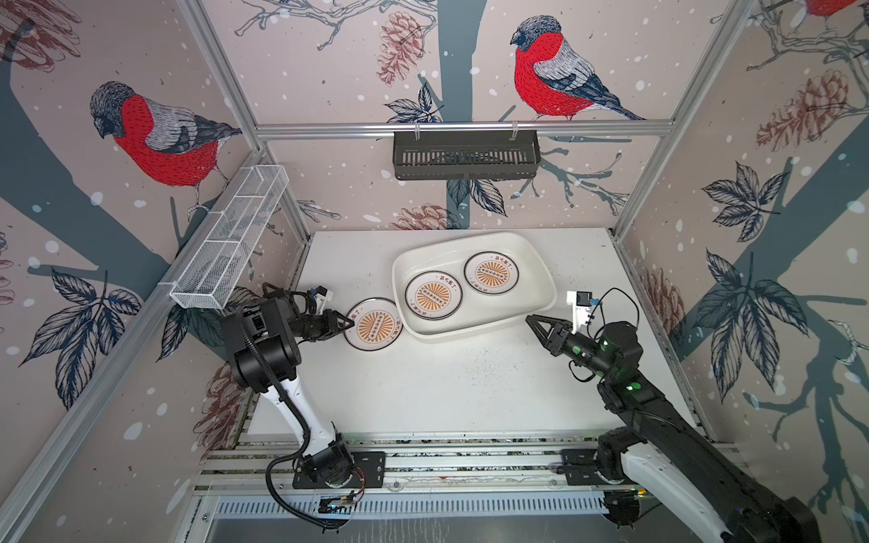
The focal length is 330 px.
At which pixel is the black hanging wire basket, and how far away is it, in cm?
(417, 154), 95.4 cm
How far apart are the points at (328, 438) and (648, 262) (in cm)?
106.9
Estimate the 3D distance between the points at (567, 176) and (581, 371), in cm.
62.1
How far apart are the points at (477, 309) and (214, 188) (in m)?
0.790
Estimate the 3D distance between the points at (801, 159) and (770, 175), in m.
0.056
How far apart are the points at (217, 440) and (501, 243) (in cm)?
93.9
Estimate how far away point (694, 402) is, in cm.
89.1
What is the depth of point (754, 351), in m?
0.709
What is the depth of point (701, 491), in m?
0.477
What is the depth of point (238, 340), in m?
0.536
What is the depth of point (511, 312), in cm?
103.3
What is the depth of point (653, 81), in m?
0.873
